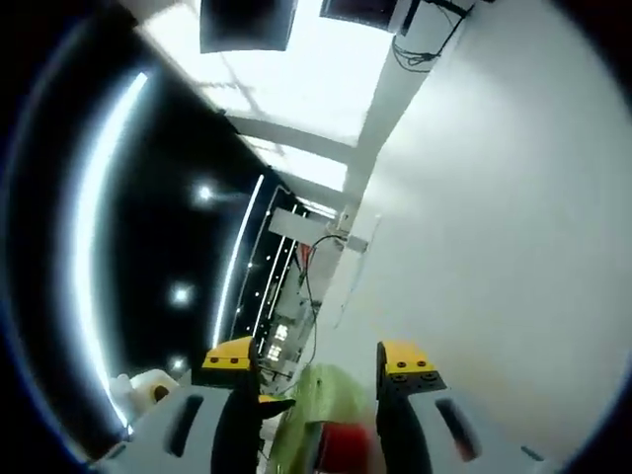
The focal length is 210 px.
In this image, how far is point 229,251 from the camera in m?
3.946

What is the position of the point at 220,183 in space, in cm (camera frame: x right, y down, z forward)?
(-179.4, -102.4, 304.2)

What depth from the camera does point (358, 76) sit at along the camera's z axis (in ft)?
3.207

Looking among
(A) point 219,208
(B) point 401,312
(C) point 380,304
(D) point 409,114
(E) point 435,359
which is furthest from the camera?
(A) point 219,208

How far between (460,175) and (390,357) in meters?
0.167

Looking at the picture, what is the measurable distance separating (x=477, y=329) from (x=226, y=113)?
2931mm

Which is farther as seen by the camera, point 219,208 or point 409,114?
point 219,208

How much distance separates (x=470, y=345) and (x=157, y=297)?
345.7cm

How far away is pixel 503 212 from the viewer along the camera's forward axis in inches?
3.66

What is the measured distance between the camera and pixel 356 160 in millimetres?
2321

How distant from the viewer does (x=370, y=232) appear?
515 mm

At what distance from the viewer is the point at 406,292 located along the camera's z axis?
20.1cm

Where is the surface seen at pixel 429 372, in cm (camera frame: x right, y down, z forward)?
(4.2, 5.4, 6.8)

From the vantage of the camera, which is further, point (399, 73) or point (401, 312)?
point (399, 73)

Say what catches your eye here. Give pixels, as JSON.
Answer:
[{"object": "green container", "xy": [321, 415]}]

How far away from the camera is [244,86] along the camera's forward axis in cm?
138.7

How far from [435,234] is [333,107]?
1.672 m

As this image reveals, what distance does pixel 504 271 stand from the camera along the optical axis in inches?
3.22
